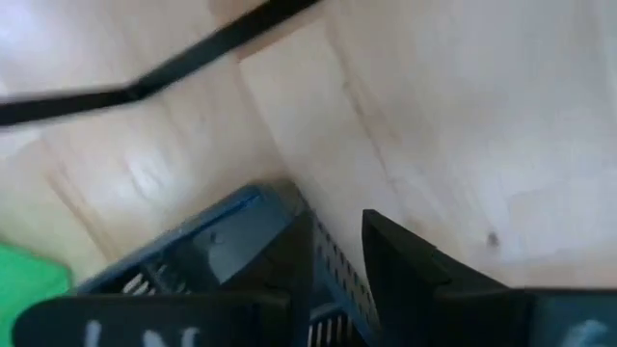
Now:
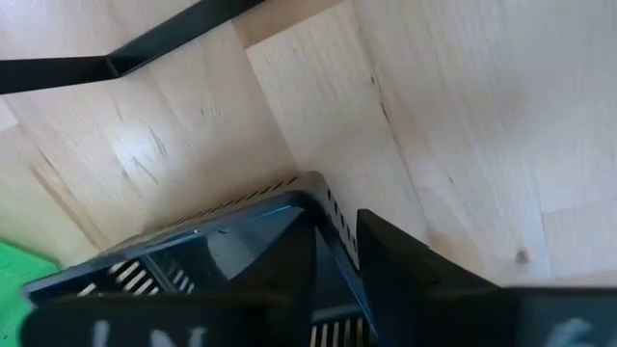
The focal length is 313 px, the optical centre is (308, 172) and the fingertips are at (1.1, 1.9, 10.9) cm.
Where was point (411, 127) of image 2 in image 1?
[383, 126]
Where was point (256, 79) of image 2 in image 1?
[250, 91]
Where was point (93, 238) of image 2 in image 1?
[104, 247]
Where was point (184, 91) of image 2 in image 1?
[190, 108]
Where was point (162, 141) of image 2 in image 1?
[169, 152]
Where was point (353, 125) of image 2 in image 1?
[332, 124]
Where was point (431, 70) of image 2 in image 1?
[395, 75]
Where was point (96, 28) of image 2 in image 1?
[112, 64]
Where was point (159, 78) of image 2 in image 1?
[169, 99]
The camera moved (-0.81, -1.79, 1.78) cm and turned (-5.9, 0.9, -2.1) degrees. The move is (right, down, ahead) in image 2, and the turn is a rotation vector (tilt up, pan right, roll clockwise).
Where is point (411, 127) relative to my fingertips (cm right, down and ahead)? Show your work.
Same point in image 1: (383, 126)
Lens distortion: small
Corrected for the turn = (383, 126) rotated by (5.9, -0.9, 2.1) degrees = (382, 95)
Disparity in y = 95 - 127 = -32 px
Pixels from centre = 95 - 172 = -77 px
Depth = (focal length × move down - pixels from centre × move ahead) / disparity = (313 × (-1.79) - (-77) × 1.78) / (-32) = (-560.27 - (-137.06)) / (-32) = -423.21 / (-32) = 13.2 cm
Right of the camera = (x - centre x) × depth / focal length = (411 - 308) × 13.2 / 313 = 4.3 cm
Down from the camera = (y - centre y) × depth / focal length = (127 - 172) × 13.2 / 313 = -1.9 cm
From the fingertips = (right, down, depth) - fingertips = (4.3, -1.9, 13.2) - (1.1, 1.9, 10.9) = (3.2, -3.8, 2.3) cm
Would the fingertips close on that exact spot? no
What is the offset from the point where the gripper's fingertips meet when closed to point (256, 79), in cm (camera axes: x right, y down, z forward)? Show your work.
Same point in image 1: (250, 91)
Lens distortion: small
Corrected for the turn = (250, 91) rotated by (5.9, -0.9, 2.1) degrees = (247, 53)
Disparity in y = 53 - 79 = -26 px
Pixels from centre = 53 - 172 = -119 px
Depth = (focal length × move down - pixels from centre × move ahead) / disparity = (313 × (-1.79) - (-119) × 1.78) / (-26) = (-560.27 - (-211.82)) / (-26) = -348.45 / (-26) = 13.4 cm
Right of the camera = (x - centre x) × depth / focal length = (256 - 308) × 13.4 / 313 = -2.2 cm
Down from the camera = (y - centre y) × depth / focal length = (79 - 172) × 13.4 / 313 = -4.0 cm
From the fingertips = (right, down, depth) - fingertips = (-2.2, -4.0, 13.4) - (1.1, 1.9, 10.9) = (-3.3, -5.9, 2.5) cm
Would the fingertips close on that exact spot? no
